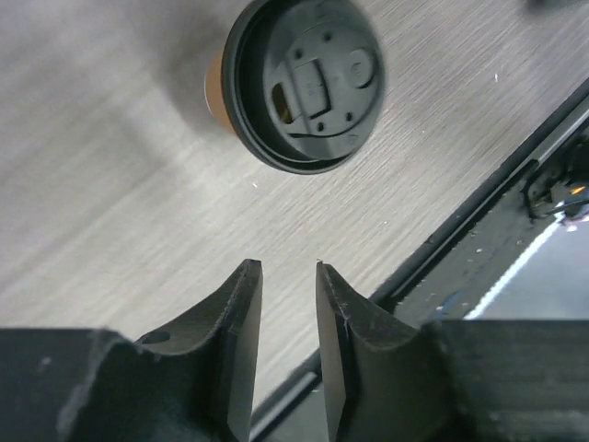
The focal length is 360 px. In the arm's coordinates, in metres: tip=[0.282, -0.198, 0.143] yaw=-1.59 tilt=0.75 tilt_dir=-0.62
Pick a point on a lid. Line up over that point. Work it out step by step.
Lid: pixel (304, 73)
Spot straight below the gripper: (204, 203)
Gap right in the image ~ 0.023 m
Gap up in the image ~ 0.078 m
Image right, in the arm's axes = (cos(yaw), sin(yaw)) = (cos(-1.59), sin(-1.59)) = (-0.019, -1.000)
Image up, in the arm's axes = (-sin(yaw), cos(yaw)) = (1.000, -0.019)
Move = gap right * image right + gap up * image up = 0.023 * (-0.019, -1.000) + 0.078 * (1.000, -0.019) = (0.078, -0.024) m
Goal = tip + move = (0.282, -0.198) + (0.078, -0.024) = (0.360, -0.222) m
Distance to move = sqrt(0.078**2 + (-0.024)**2) = 0.082 m
Lined up to begin with (within 0.02 m)? 0.082 >= 0.02, so no
